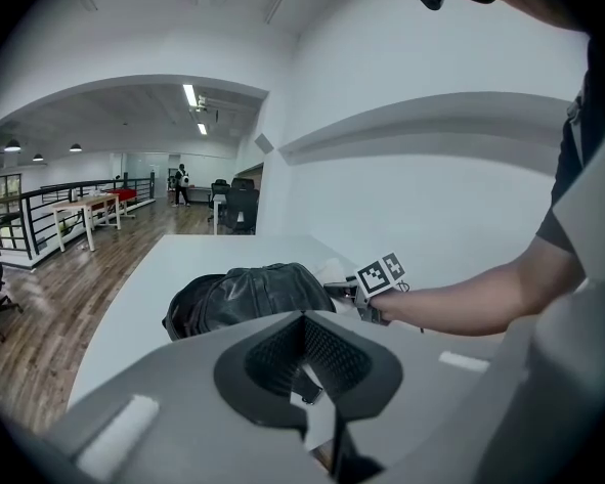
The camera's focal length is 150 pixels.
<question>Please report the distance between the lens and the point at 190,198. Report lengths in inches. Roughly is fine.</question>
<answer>185 in</answer>
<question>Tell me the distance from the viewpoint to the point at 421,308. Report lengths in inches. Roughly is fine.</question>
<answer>9 in</answer>
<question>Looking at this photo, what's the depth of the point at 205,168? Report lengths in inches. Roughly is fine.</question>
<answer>176 in</answer>
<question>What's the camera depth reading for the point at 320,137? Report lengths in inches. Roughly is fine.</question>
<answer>38 in</answer>
